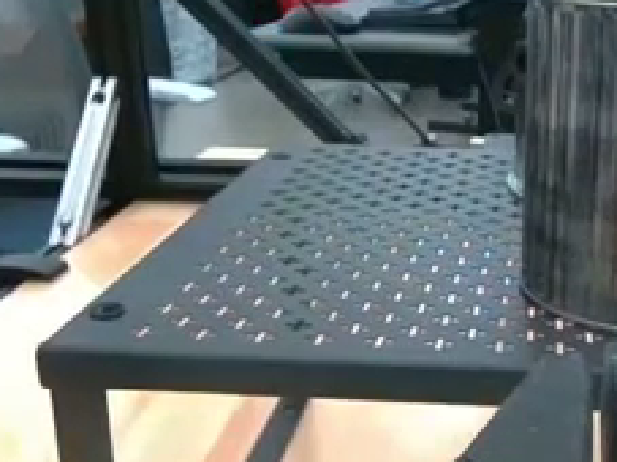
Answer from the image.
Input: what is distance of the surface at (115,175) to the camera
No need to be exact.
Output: 82cm
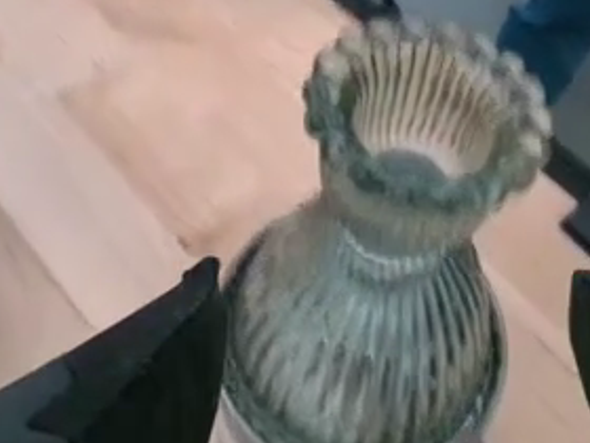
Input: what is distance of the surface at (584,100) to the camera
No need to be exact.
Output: 143cm
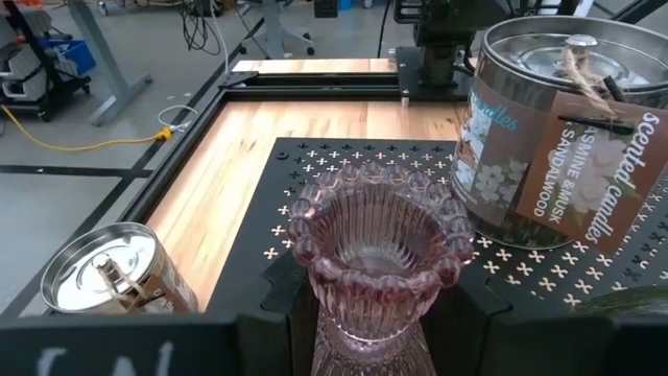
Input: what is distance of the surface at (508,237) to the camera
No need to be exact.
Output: 17cm
